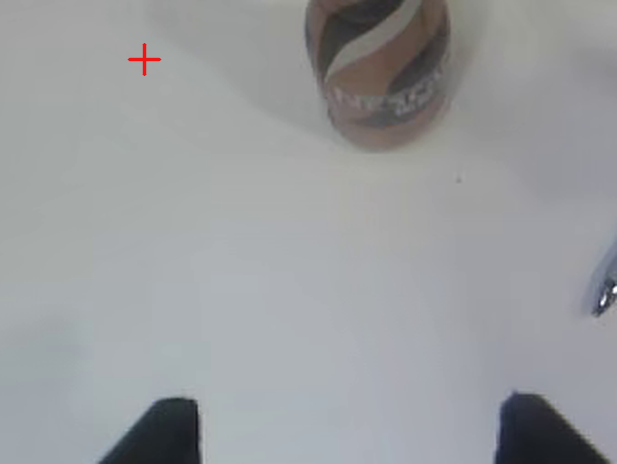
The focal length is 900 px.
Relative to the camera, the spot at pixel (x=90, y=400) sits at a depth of 40 centimeters.
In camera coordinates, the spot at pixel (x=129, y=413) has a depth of 40 centimeters.
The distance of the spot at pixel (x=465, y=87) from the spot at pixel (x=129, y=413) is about 21 centimeters.
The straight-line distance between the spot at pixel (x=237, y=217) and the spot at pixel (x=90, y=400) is 10 centimeters.
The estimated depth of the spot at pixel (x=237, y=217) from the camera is 41 centimeters.
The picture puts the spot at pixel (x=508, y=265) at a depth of 39 centimeters.
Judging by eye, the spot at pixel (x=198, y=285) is 41 centimeters from the camera.
